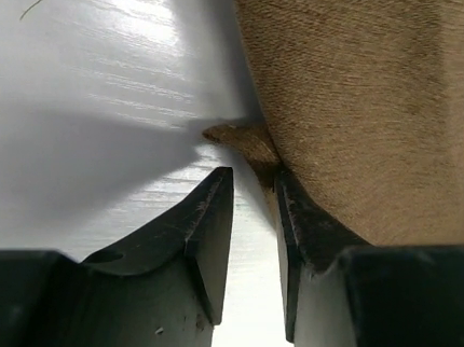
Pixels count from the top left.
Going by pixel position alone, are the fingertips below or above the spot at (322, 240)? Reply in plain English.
The fingertips appear above the spot at (322, 240) in the image.
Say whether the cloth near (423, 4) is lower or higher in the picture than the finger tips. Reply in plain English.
In the picture, the cloth near (423, 4) appears higher than the finger tips.
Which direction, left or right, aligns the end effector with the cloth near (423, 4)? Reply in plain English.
I'd say right.
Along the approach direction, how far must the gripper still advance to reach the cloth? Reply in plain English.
3.3 centimeters.
